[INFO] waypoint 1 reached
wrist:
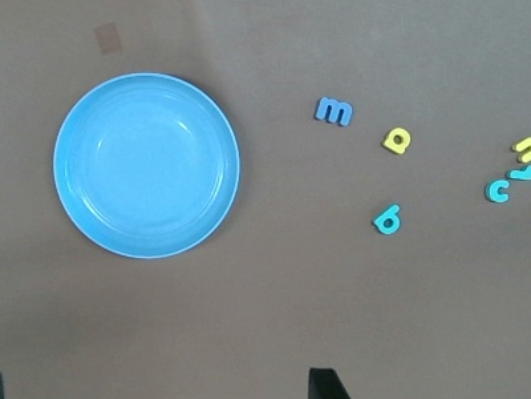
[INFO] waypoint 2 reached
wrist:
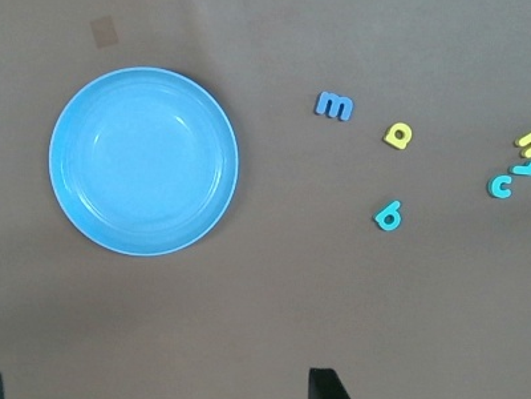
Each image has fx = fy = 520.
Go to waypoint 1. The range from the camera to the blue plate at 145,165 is 22.4 inches.
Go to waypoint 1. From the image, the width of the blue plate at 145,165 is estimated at 7.8 inches.
